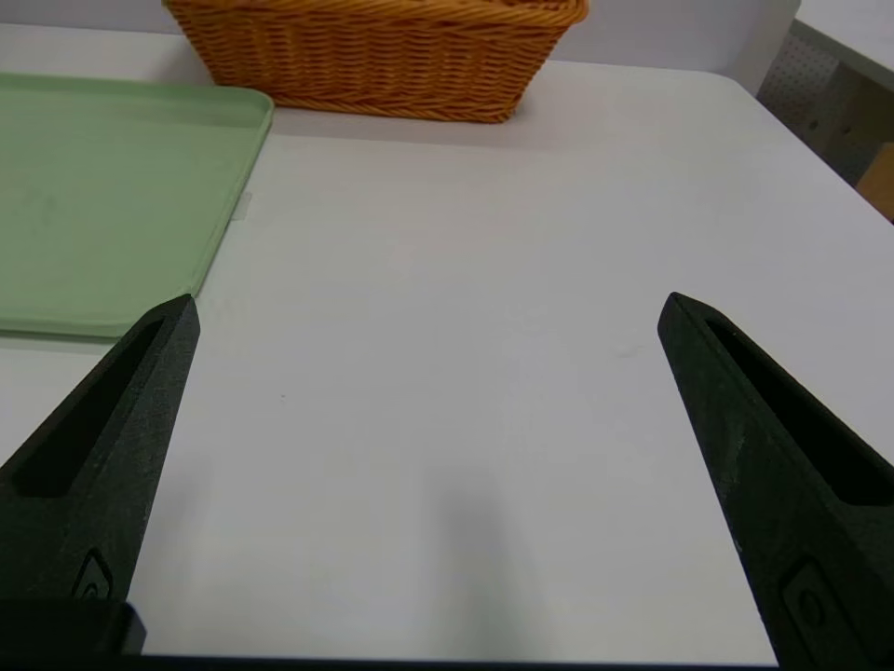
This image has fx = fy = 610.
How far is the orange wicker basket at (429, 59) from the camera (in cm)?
43.1
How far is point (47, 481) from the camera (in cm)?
7.9
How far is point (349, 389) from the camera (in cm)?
25.0
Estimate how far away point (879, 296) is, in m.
0.316
